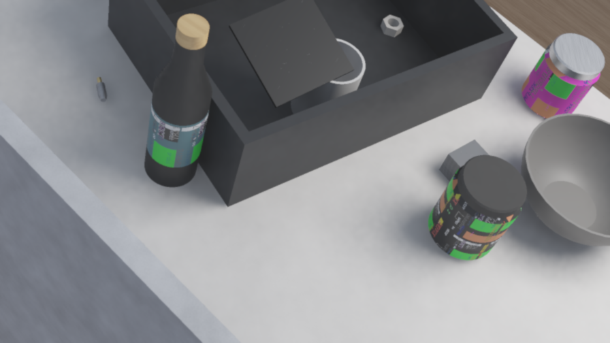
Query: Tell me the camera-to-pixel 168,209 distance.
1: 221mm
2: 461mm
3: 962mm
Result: 3: 962mm
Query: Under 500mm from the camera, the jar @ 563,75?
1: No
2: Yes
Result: 1: No
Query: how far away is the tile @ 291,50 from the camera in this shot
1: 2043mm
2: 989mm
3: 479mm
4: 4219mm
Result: 2: 989mm
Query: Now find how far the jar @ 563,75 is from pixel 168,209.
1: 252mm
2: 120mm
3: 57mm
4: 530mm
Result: 4: 530mm
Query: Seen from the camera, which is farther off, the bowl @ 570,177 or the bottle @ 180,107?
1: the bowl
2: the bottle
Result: 1: the bowl
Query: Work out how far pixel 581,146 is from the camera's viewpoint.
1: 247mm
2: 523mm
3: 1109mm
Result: 3: 1109mm
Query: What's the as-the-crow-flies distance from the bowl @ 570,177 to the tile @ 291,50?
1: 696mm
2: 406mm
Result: 2: 406mm
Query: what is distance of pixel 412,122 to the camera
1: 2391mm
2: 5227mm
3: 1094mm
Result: 3: 1094mm
